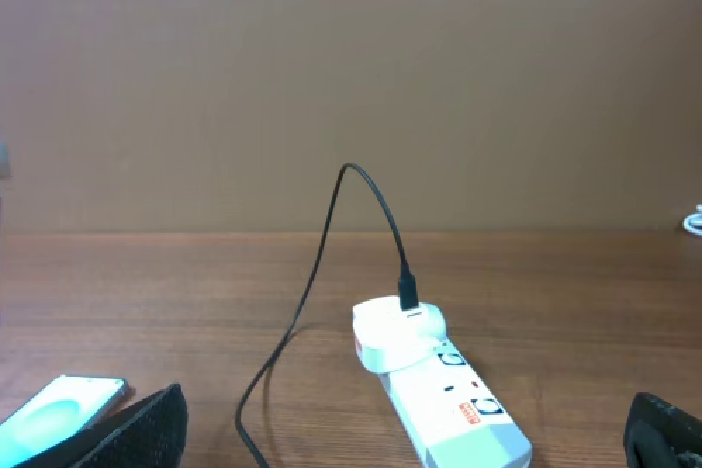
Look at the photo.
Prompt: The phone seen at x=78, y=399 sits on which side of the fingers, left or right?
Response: Left.

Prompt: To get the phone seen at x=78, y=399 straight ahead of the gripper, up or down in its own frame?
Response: Down.

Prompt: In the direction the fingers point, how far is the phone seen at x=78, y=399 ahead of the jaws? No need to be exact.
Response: 20 cm.

